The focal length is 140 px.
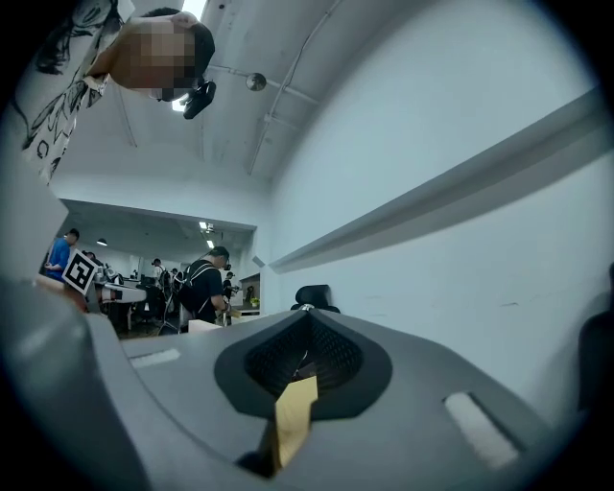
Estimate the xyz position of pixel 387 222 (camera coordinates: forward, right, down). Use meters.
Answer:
(0.724, 0.435, -0.110)

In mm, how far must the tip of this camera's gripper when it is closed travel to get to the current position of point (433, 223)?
703

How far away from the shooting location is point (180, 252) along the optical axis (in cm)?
472.6

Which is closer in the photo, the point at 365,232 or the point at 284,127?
the point at 365,232

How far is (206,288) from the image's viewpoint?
3.445 feet

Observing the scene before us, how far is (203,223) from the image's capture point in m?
3.666

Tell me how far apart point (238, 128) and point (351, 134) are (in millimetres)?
1862

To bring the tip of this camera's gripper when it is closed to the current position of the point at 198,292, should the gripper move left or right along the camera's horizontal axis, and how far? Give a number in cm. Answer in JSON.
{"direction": "left", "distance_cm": 88.7}

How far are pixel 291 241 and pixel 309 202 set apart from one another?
445 mm

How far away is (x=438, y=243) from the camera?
0.487 meters

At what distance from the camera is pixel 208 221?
203.8 centimetres

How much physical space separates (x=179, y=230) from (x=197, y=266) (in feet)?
18.690

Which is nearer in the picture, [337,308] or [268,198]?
[337,308]

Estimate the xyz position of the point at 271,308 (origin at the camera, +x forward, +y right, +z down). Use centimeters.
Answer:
(195.2, -51.7, 95.3)

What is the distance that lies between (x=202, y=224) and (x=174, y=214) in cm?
221.9

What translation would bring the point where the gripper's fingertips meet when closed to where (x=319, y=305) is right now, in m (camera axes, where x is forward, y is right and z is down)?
(0.915, 0.104, 0.416)

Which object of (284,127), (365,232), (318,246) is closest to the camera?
(365,232)

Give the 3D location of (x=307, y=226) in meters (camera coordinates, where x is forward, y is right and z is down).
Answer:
(1.199, 0.005, -0.129)

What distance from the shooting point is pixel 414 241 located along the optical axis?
23.06 inches

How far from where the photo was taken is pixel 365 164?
70.8cm

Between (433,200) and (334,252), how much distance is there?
0.724 metres

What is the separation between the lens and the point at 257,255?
2.127 metres

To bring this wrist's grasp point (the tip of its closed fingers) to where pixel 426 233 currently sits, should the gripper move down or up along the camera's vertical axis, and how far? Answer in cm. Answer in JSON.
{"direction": "up", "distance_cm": 9.2}

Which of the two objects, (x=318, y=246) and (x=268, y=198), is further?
(x=268, y=198)

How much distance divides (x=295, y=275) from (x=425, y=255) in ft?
4.283

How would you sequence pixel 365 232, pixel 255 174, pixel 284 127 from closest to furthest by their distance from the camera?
pixel 365 232 < pixel 284 127 < pixel 255 174

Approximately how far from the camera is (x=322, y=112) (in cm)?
118.0
